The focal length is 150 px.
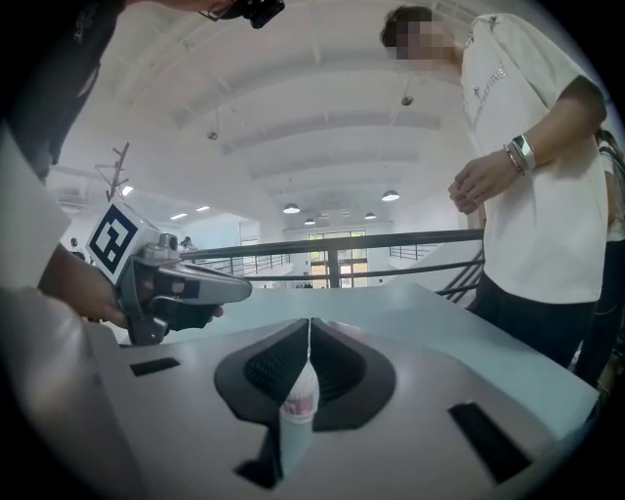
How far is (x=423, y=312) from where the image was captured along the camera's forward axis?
1.240 feet

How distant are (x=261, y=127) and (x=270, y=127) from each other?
7.53 inches

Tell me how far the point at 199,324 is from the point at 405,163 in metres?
5.36

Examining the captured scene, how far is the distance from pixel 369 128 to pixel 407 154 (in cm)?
153.4

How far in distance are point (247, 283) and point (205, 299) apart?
0.05m

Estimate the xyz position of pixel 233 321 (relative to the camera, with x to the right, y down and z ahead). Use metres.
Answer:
(-0.264, 0.246, 0.420)

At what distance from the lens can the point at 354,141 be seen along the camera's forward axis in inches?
123.97

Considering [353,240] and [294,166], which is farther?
[294,166]

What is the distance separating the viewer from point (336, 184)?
15.605 feet

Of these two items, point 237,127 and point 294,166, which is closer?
point 237,127

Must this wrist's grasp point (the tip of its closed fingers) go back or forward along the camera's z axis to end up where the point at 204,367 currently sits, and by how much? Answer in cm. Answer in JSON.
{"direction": "back", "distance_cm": 6.6}

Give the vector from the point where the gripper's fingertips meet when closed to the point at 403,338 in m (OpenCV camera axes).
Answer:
(0.217, 0.161, 0.174)

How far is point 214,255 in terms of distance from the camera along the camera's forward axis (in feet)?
3.34

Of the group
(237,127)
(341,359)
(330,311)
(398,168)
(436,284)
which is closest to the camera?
(341,359)

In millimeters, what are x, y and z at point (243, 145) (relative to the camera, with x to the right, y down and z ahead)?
(-1709, -2483, 2961)

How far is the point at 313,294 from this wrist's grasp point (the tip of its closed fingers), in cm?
60.8

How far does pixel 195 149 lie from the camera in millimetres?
2512

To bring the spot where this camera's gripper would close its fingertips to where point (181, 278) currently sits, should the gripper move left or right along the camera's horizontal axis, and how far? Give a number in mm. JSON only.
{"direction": "left", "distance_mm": 122}

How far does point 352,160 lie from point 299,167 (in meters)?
1.55

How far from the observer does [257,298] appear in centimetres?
66.1

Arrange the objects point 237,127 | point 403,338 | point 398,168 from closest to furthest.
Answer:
point 403,338
point 237,127
point 398,168

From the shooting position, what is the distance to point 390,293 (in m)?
0.59

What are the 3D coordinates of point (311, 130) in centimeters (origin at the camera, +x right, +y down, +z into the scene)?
(-6.7, -263.1, 281.0)

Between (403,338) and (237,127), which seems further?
(237,127)

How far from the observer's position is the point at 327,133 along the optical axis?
292.9cm

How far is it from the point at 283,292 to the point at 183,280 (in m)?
0.66

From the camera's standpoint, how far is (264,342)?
65mm
